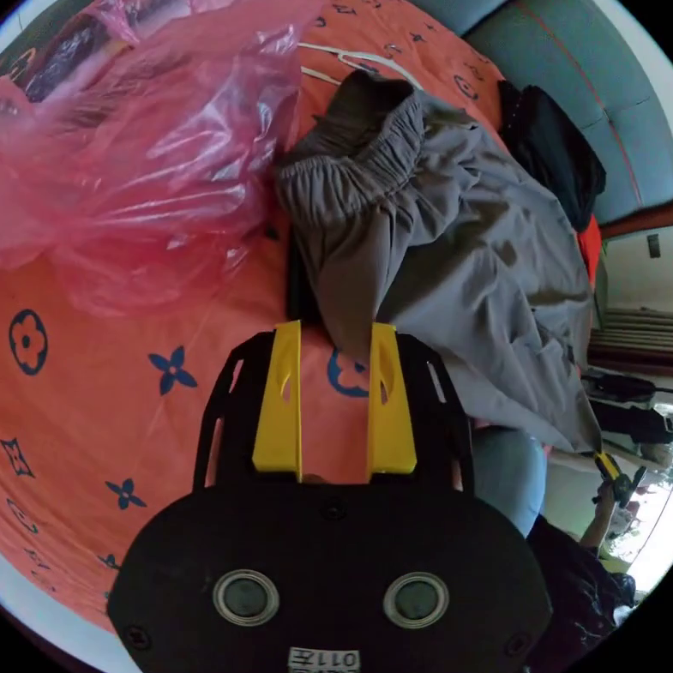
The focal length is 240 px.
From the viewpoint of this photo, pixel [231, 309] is 19.3cm away.
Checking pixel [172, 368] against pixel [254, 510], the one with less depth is pixel [254, 510].
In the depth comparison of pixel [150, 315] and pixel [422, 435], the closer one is pixel [422, 435].
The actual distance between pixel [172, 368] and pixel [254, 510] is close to 17.8cm.
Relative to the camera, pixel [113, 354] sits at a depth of 15.8cm.
